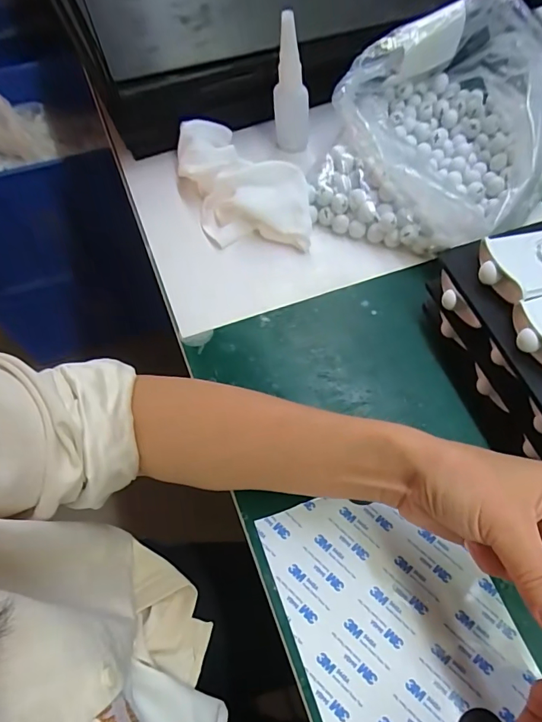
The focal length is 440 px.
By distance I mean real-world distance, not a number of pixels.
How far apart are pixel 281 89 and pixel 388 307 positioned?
0.26 m

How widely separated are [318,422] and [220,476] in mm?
78

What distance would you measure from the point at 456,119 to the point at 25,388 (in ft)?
1.71

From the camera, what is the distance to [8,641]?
0.20 metres

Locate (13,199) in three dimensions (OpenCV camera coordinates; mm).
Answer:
(-537, -311, 1086)

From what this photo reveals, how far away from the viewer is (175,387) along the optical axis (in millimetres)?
313

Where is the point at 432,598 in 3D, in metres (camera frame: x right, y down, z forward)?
(0.108, 0.159, 0.257)

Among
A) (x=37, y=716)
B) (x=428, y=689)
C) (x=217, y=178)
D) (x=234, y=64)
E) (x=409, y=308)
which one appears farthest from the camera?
(x=234, y=64)

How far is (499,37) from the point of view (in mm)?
509

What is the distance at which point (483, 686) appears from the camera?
8.76 inches

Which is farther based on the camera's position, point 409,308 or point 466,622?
point 409,308

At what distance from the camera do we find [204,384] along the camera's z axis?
310 mm

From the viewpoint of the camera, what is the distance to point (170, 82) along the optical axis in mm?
499

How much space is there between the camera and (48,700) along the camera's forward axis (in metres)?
0.20

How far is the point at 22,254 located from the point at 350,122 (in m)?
0.92

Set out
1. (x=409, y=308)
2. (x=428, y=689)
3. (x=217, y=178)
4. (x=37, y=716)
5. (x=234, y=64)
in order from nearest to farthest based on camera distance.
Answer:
(x=37, y=716) → (x=428, y=689) → (x=409, y=308) → (x=217, y=178) → (x=234, y=64)

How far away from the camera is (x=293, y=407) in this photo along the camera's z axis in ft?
0.92

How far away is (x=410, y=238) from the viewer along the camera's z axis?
43.8 cm

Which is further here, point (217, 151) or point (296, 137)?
point (296, 137)

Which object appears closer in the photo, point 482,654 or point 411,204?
point 482,654

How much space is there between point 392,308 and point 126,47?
37.3 cm

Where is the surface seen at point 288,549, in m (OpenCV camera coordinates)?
(0.013, 0.134, 0.283)

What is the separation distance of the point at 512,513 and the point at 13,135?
130.2cm
